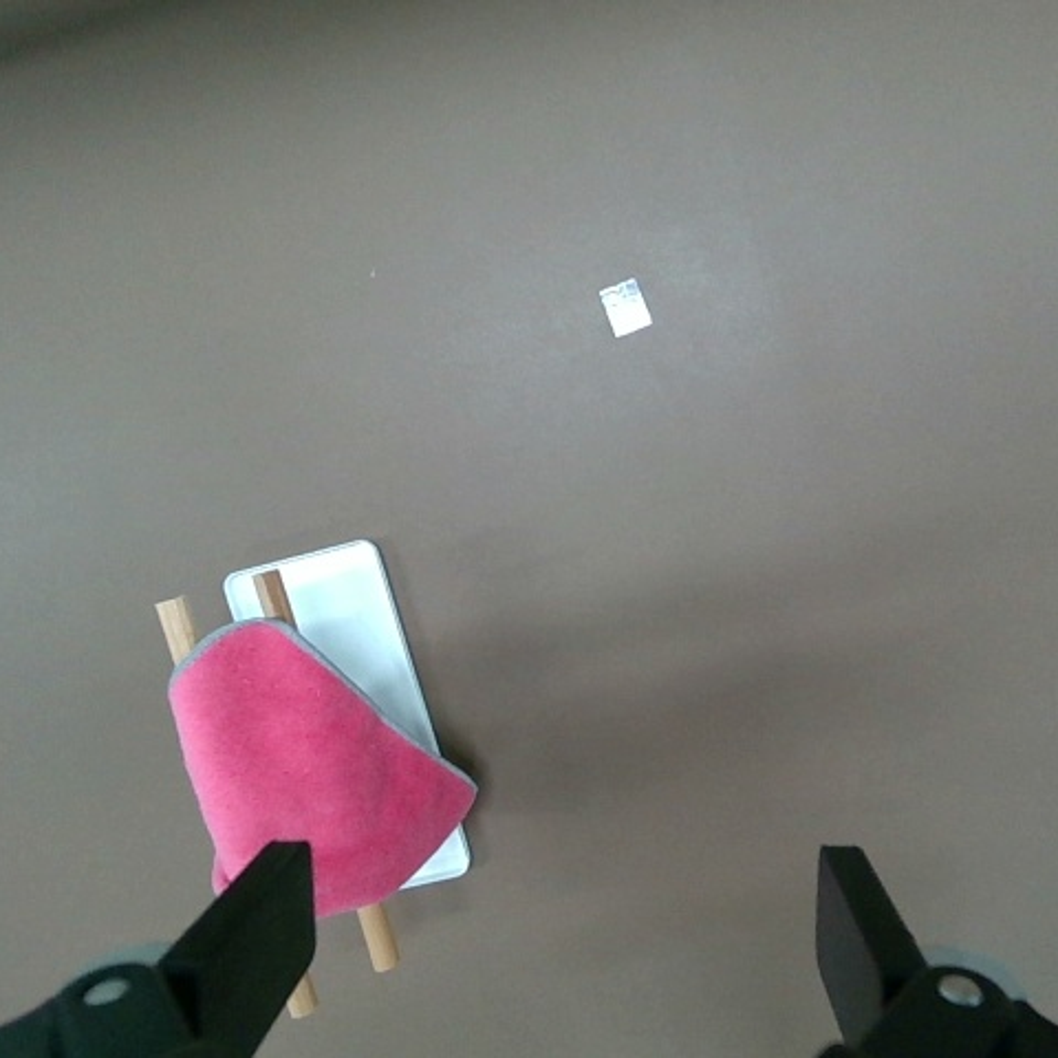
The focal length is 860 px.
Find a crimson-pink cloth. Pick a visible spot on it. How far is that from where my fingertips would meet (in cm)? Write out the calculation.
Where the fingertips would meet: pixel (570, 861), depth ≈ 16.4 cm
Crimson-pink cloth: pixel (292, 754), depth ≈ 46.1 cm
Ahead = object depth - fingertip depth = 46.1 - 16.4 = 29.7 cm
Right of the fingertips ≈ -17.0 cm
Down from the fingertips ≈ 5.5 cm
Straight-line distance = √(ahead² + right² + down²) = √(29.7² + (-17.0)² + 5.5²) = 34.7 cm
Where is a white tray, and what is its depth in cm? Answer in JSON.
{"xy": [340, 594], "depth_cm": 56.6}
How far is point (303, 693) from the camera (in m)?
0.465
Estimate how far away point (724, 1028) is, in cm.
59.8
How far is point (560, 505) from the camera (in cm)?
55.7
